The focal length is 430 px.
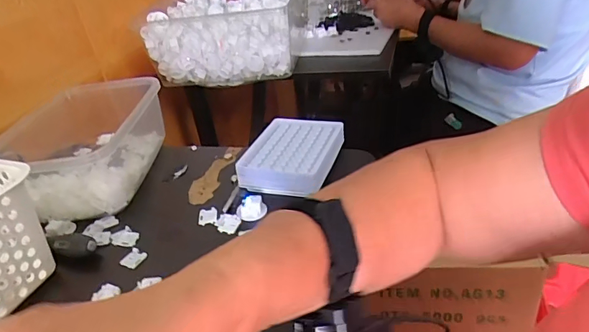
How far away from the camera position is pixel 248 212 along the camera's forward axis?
0.47 metres

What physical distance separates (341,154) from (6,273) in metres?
0.38

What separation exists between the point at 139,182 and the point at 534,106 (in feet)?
2.57

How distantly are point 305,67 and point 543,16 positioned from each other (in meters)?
0.45

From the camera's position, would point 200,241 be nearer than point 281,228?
No

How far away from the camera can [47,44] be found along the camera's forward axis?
72.9 centimetres

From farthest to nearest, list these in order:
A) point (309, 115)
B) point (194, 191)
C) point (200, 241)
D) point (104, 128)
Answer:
1. point (309, 115)
2. point (104, 128)
3. point (194, 191)
4. point (200, 241)

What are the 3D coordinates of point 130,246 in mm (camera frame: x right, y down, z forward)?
(-172, 85, 457)

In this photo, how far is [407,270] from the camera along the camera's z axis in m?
0.32

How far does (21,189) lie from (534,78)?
34.70 inches

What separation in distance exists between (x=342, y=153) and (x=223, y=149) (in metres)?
0.17

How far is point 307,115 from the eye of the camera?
96.0 centimetres

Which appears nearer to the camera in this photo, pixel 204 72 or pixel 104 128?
pixel 104 128

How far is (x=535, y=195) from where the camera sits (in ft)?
0.87

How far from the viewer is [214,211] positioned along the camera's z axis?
0.49 meters

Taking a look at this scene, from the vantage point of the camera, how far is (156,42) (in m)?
0.77

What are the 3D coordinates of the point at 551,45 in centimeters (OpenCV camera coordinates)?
(49.4, -23.1, 83.3)

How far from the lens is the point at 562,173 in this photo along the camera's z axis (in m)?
0.25

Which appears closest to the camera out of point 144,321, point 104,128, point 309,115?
point 144,321

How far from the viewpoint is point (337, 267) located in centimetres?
25.2

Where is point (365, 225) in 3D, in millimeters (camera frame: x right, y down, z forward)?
(45, 38, 277)

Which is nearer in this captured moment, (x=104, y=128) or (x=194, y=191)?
(x=194, y=191)

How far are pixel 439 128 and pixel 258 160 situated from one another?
0.62m
